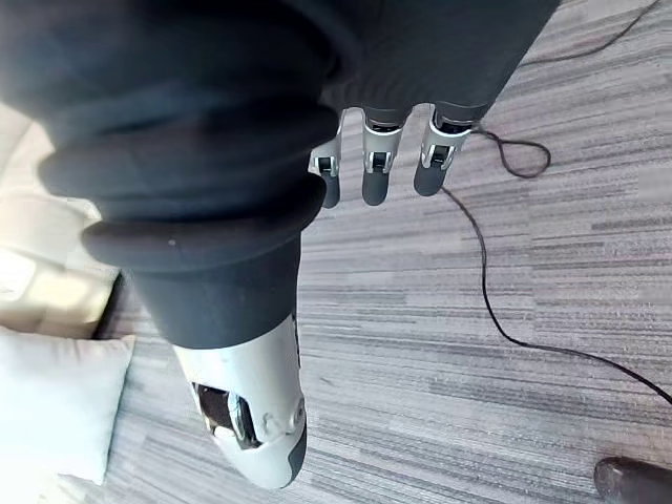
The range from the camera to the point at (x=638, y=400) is 0.474m.
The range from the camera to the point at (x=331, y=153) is 0.148m.
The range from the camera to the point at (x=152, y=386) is 0.982m.
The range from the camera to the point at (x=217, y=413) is 0.068m.
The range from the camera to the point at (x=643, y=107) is 0.591m.
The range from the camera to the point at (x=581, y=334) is 0.549m.
